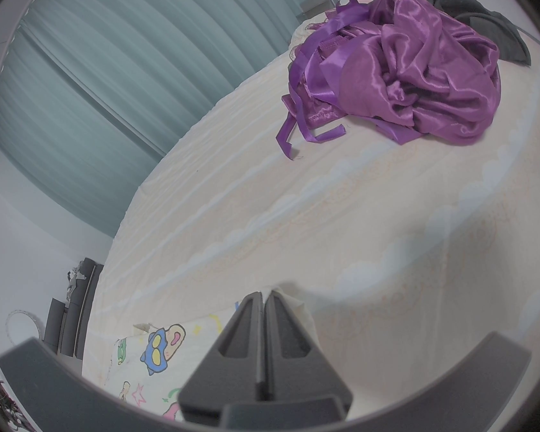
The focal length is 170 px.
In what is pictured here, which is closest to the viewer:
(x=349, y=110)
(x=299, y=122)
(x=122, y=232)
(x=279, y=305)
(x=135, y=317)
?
(x=279, y=305)

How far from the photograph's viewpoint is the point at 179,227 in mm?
237

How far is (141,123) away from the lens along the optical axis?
0.98 m

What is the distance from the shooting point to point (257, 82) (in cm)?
51.5

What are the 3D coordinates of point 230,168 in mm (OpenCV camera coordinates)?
(-58, -71, 236)

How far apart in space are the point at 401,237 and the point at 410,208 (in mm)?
19

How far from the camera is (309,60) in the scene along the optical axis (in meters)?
0.14

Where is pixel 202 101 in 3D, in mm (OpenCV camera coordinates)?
(-502, -857, 1028)

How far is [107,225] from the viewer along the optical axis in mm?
1538

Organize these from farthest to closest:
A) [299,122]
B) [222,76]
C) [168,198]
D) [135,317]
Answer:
[222,76] → [168,198] → [135,317] → [299,122]

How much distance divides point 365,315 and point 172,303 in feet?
0.60

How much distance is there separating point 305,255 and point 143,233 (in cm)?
42.9

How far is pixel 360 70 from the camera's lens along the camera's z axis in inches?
3.47

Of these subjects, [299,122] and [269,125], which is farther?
[269,125]

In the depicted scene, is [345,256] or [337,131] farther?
[337,131]

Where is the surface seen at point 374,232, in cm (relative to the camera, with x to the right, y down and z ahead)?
(6.1, 1.0, 9.0)

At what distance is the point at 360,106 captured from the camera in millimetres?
104

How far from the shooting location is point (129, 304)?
0.22 m

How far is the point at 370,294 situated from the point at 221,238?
13.5 centimetres

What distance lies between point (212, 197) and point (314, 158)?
0.14 meters

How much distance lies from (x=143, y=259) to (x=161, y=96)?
127.8 cm

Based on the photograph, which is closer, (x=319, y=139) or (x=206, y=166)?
(x=319, y=139)

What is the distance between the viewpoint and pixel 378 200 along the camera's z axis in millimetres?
96
